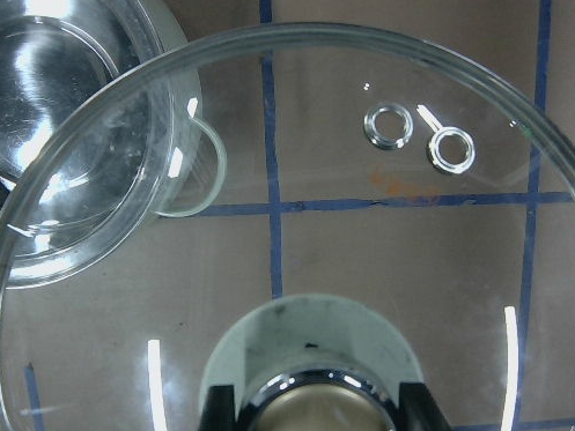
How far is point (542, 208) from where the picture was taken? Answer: about 490 mm
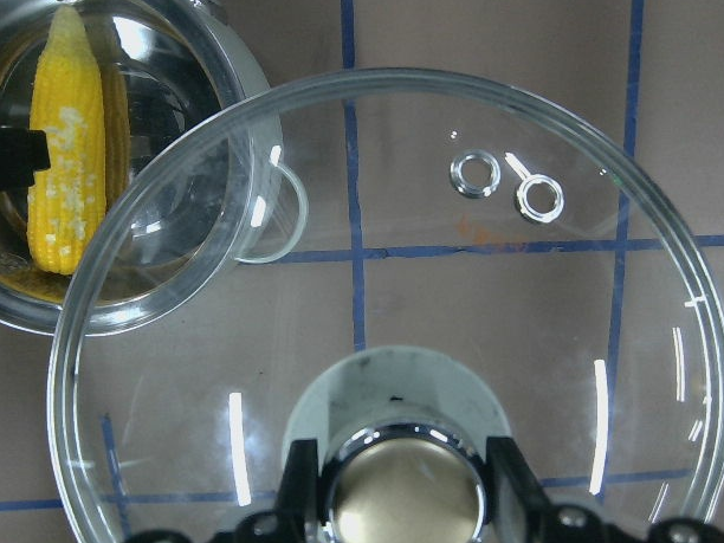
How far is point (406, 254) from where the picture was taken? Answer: about 481 mm
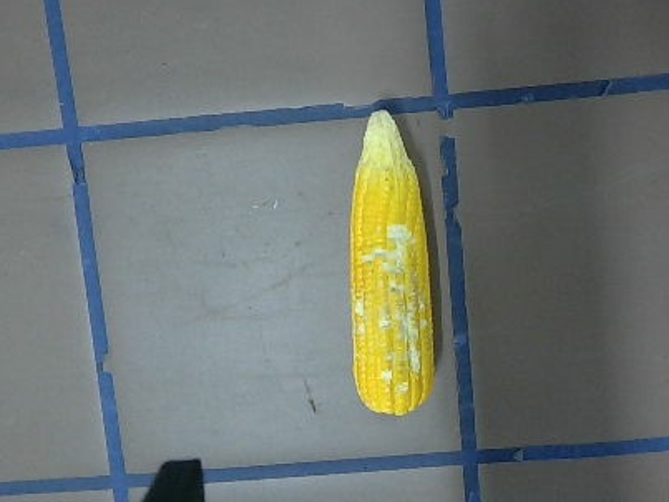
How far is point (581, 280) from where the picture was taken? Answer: about 488 mm
